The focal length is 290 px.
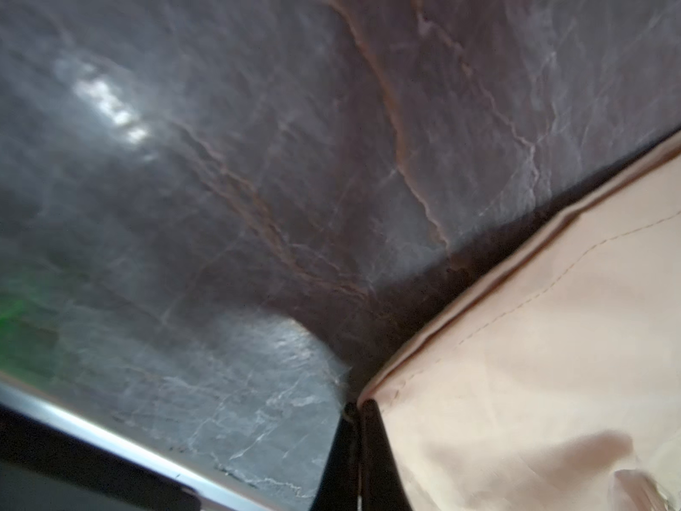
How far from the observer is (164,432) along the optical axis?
0.367 ft

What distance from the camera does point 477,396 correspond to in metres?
0.127

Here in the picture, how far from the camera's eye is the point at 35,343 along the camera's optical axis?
0.270 feet

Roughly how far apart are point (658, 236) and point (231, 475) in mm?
208

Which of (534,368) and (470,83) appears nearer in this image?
(470,83)

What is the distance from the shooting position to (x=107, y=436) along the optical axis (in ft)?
0.338

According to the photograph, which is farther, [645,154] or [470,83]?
[645,154]

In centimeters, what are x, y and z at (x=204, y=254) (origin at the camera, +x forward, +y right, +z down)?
(8.0, -3.6, 0.0)

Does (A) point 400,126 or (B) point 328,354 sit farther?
(B) point 328,354

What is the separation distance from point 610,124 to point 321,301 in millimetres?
110

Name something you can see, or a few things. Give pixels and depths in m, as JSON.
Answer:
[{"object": "beige shorts", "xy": [573, 354], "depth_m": 0.128}]

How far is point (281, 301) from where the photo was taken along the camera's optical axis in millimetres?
93

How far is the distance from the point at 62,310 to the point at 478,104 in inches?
4.80

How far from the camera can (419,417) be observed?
0.413ft

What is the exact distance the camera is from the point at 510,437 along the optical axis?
0.142 metres

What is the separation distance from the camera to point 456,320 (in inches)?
4.31

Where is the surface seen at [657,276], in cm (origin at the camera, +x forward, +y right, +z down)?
(12.0, 14.5, 0.9)

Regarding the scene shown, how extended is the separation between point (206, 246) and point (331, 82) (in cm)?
5.0
